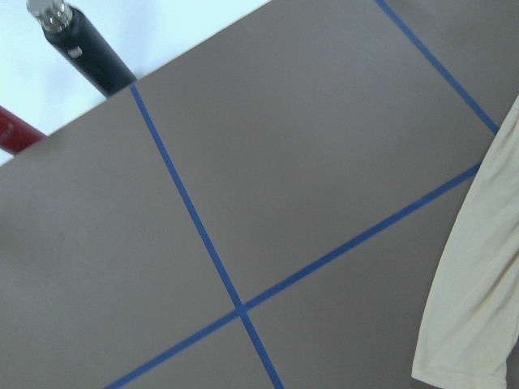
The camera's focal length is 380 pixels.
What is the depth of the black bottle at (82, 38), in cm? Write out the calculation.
Actual span ≈ 6.8 cm
Edge pixels: (64, 57), (94, 27)
Span in pixels = √((94 - 64)² + (57 - 27)²) = 42 px
Distance from the camera = focal length × actual span / span in pixels = 380 × 6.8 / 42 = 61.5 cm
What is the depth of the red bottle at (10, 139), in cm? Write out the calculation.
Actual span ≈ 5.9 cm
Edge pixels: (4, 150), (23, 121)
Span in pixels = √((23 - 4)² + (150 - 121)²) = 35 px
Distance from the camera = focal length × actual span / span in pixels = 380 × 5.9 / 35 = 64.1 cm
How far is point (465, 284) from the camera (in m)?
0.438
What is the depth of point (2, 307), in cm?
54.9
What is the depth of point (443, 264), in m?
0.450
